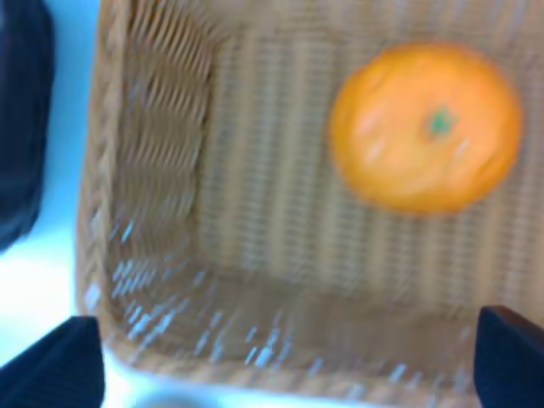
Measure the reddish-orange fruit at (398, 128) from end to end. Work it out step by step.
True size: about 7.3 cm
Opposite edges: (330, 128), (522, 128)
Size in the image = 522 - 330 = 192 px
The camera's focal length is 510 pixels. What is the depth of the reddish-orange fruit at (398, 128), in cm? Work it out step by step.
Depth = focal length * true size / size in the image = 510 * 7.3 / 192 = 19.4 cm
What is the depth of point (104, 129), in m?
0.197
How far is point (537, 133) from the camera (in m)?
0.240
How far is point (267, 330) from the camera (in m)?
0.216
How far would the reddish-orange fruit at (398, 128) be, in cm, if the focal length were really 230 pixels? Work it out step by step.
Depth = focal length * true size / size in the image = 230 * 7.3 / 192 = 8.7 cm
